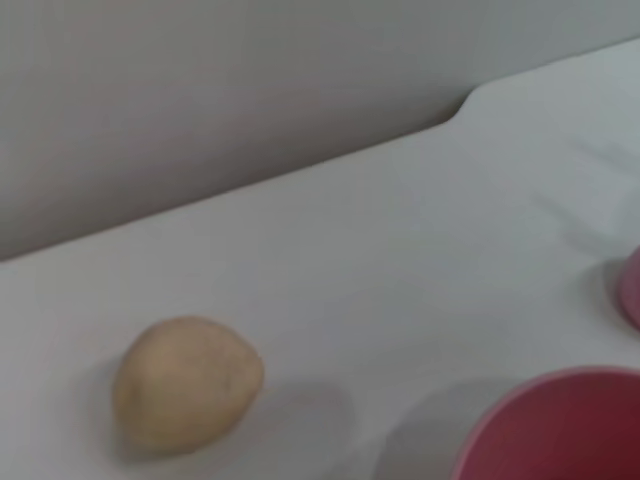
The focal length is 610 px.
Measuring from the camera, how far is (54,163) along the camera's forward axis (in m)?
0.311

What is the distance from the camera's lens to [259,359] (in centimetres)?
25.8

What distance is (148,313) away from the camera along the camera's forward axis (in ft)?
0.978

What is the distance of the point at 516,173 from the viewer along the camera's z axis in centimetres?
38.6

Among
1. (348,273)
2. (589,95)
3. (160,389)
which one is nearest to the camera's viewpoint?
(160,389)

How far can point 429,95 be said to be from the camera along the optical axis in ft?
1.409

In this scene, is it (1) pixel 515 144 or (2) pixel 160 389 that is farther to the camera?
(1) pixel 515 144

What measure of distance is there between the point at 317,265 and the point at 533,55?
0.836ft

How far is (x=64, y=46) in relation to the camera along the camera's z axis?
26.9 cm

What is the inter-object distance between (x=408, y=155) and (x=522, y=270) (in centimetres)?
10.3

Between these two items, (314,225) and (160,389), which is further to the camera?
(314,225)

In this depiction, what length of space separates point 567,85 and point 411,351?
26.9 cm

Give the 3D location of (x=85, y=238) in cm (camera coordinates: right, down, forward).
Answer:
(-12.0, -0.2, 32.4)

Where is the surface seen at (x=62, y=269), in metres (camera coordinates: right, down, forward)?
(-0.126, 0.014, 0.310)

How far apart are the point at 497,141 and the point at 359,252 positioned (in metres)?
0.140

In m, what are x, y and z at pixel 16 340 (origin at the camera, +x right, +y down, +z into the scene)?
(-0.137, 0.045, 0.283)

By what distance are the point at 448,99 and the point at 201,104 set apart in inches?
7.72

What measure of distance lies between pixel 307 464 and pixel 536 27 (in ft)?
1.118

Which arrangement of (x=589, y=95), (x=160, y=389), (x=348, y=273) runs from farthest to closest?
(x=589, y=95)
(x=348, y=273)
(x=160, y=389)

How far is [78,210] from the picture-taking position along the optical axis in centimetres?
34.2

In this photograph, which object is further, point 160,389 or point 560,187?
point 560,187

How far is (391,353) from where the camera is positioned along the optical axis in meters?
0.296

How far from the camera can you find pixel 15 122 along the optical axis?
11.19 inches
